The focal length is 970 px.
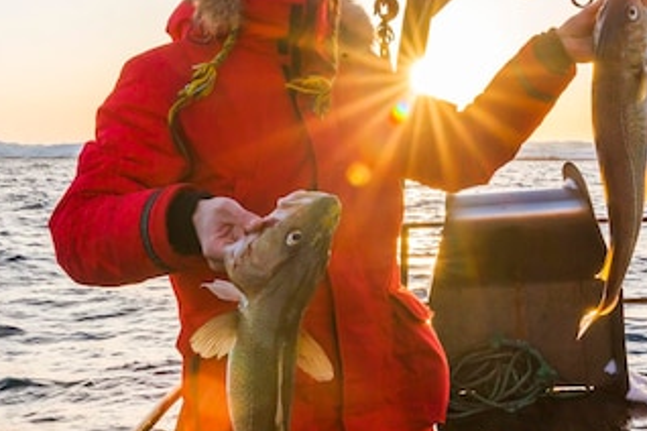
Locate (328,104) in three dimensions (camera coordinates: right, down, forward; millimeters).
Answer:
(12, -303, 2675)

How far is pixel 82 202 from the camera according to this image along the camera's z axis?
7.73 feet

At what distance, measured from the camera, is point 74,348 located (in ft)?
64.9

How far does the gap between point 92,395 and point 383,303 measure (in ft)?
45.4

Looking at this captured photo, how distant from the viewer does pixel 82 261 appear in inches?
90.3

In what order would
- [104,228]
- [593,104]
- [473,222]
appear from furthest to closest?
[473,222]
[593,104]
[104,228]

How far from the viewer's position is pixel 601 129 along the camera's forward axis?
8.65 feet

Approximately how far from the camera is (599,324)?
25.2 ft

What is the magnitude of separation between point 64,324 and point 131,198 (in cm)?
2157

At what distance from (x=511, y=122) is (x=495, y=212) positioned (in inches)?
180

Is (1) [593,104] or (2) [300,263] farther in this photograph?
(1) [593,104]

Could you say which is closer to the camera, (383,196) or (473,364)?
(383,196)

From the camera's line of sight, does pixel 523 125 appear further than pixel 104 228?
Yes

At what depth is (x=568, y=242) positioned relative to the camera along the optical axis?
7347mm

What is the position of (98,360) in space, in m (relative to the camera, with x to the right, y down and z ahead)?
(-4.36, 2.82, 18.42)

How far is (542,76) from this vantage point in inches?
112

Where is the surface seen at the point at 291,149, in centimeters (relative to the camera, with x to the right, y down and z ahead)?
(-8, -17, 258)

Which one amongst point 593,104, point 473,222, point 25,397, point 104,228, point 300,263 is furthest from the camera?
point 25,397

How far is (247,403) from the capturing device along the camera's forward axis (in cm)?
190

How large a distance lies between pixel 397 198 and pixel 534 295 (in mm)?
4936

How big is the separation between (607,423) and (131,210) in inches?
232

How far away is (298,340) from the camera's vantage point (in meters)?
1.92

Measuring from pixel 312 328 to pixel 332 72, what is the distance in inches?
27.9
